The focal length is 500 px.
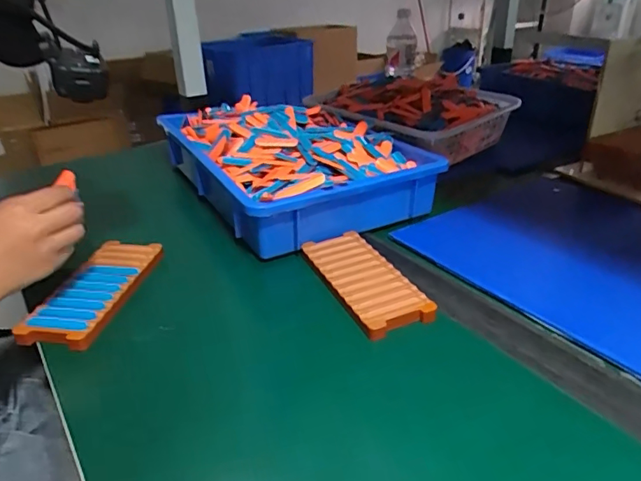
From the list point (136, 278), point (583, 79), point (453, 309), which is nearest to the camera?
point (453, 309)

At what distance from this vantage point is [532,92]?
106.6 centimetres

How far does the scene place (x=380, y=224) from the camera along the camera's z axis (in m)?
0.667

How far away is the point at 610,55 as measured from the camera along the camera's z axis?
0.750 m

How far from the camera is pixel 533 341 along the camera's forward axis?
1.498 ft

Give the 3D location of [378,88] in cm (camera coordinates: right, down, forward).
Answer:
(11.3, -29.5, 97.1)

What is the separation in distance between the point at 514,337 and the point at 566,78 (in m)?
0.808

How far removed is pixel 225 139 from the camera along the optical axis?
75.7 centimetres

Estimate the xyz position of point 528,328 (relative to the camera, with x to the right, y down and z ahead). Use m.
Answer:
(0.196, 0.083, 0.471)

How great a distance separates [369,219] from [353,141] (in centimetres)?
17.3

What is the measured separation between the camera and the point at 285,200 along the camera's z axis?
560mm

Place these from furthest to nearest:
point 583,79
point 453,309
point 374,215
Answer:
point 583,79 → point 374,215 → point 453,309

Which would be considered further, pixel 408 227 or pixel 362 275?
pixel 408 227

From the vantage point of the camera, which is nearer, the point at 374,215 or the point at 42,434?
the point at 42,434

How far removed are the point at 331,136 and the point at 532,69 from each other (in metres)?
0.667

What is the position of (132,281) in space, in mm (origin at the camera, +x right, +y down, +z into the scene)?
(-208, 45, 553)

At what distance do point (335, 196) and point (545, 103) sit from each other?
0.670 metres

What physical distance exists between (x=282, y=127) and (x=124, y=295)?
0.407 metres

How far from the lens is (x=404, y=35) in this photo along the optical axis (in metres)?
1.158

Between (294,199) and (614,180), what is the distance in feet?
1.782

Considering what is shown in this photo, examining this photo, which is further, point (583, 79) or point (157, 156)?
point (583, 79)

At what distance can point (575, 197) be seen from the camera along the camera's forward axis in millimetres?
765

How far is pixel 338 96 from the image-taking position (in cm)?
103.4
